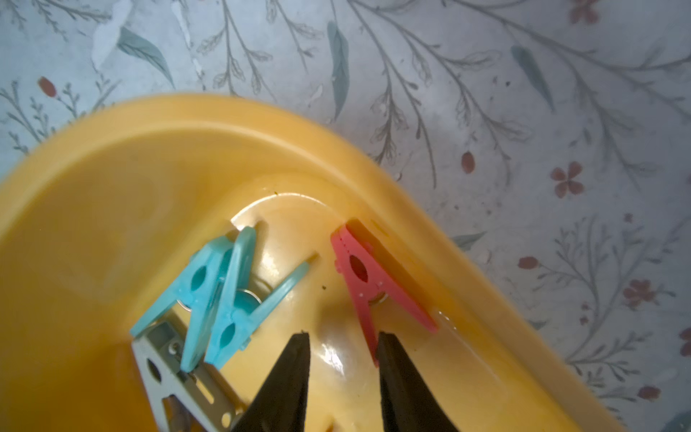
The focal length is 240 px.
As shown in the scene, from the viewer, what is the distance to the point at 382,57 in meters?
0.099

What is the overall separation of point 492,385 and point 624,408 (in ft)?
0.218

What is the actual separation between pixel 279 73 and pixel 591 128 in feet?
0.430

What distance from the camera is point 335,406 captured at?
11.5 centimetres

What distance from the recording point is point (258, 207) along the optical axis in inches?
4.09

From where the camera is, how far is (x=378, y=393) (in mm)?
114

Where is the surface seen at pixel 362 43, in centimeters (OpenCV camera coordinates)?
(0.8, -6.4, 9.9)

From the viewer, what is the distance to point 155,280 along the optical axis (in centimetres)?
10.6

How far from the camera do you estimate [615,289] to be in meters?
0.107

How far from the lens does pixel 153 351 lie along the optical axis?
102mm

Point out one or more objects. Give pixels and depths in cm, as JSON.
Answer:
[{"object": "red clothespin", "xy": [367, 284], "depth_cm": 9.6}, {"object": "grey clothespin", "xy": [175, 377], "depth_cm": 10.3}]

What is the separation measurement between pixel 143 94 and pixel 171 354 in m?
0.106

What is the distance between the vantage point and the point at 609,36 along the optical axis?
0.312ft

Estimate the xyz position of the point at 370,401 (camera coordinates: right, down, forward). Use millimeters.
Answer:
(13, 84, 114)

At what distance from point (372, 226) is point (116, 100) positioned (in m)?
0.122
